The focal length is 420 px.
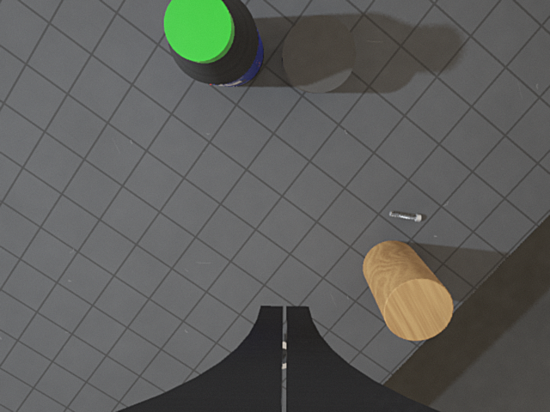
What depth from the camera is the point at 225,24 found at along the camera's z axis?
0.186 m

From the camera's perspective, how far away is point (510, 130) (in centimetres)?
33.2

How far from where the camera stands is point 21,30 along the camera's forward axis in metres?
0.317

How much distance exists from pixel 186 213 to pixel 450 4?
260mm

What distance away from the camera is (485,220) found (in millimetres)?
352

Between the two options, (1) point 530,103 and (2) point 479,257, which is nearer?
(1) point 530,103

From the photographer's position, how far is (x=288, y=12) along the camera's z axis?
0.311 metres

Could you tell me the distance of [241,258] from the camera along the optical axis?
0.363m

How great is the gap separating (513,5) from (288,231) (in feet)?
0.791

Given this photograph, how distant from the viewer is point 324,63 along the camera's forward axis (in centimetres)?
27.3

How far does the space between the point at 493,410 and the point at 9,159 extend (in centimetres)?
68.3

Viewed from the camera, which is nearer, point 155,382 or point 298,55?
point 298,55

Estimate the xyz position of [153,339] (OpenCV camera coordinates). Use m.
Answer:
(-0.112, 0.123, 0.385)

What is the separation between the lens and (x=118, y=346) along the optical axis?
0.388 meters

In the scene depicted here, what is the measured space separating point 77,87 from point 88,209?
0.323 feet

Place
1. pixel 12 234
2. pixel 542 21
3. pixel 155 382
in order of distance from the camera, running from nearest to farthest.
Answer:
1. pixel 542 21
2. pixel 12 234
3. pixel 155 382

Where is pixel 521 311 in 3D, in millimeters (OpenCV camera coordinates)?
(397, 170, 674)
